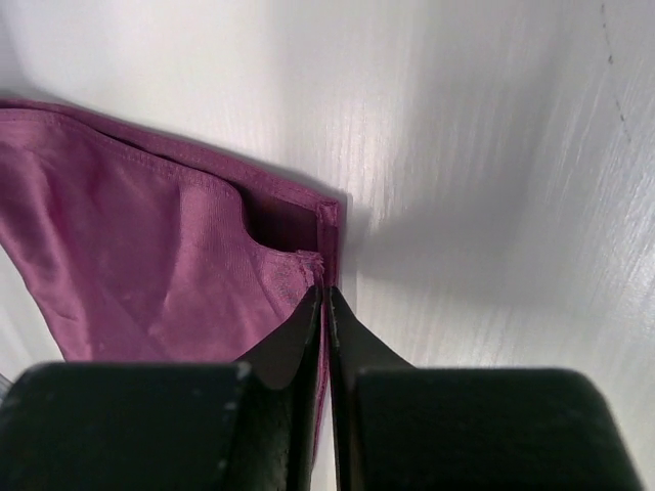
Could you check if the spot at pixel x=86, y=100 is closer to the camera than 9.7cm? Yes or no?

no

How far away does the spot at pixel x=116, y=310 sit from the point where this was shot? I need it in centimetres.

25.9cm

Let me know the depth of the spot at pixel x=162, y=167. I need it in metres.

0.179m

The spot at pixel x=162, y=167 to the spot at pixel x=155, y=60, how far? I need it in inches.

1.7in

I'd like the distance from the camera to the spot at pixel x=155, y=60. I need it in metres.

0.162m

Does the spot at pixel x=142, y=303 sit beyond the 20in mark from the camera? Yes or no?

no

